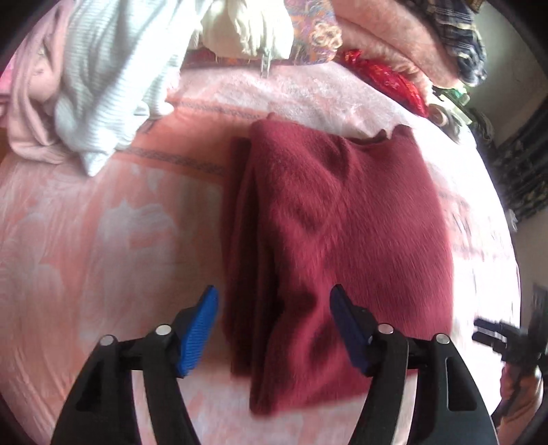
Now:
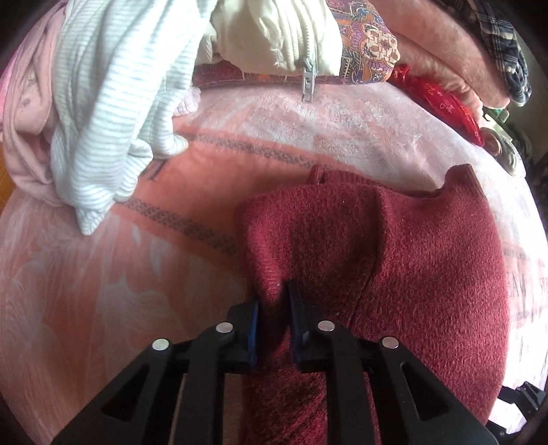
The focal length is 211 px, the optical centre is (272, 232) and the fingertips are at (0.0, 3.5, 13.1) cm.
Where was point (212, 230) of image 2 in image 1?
[196, 160]
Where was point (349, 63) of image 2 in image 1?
[299, 49]
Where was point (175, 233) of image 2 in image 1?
[168, 164]
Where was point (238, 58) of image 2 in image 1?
[215, 46]
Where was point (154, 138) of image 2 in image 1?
[152, 101]
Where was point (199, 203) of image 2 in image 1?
[185, 145]
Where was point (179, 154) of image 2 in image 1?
[166, 115]
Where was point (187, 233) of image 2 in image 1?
[178, 163]
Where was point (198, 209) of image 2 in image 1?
[184, 149]
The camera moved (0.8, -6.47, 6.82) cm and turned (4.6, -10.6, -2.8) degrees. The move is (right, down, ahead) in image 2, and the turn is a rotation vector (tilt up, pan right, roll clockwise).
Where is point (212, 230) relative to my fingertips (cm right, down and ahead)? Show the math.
Same point in image 1: (196, 160)
Lens distortion: too large to triangulate
Depth by eye ~ 16.6 cm
Right of the camera ~ -4.9 cm
Down from the camera ~ -0.2 cm
Offset = (right, down, depth) - fingertips = (-4.9, -0.2, 16.6) - (0.0, 3.5, 13.1) = (-4.9, -3.7, 3.5) cm
Would the fingertips close on that exact spot? no
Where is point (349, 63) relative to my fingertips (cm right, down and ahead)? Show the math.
Same point in image 1: (299, 49)
Lens distortion: too large to triangulate
Depth by eye ~ 18.4 cm
Right of the camera ~ 9.5 cm
Down from the camera ~ -21.0 cm
Offset = (right, down, depth) - fingertips = (9.5, -21.0, 18.4) - (0.0, 3.5, 13.1) = (9.5, -24.5, 5.3) cm
Would the fingertips close on that exact spot? no
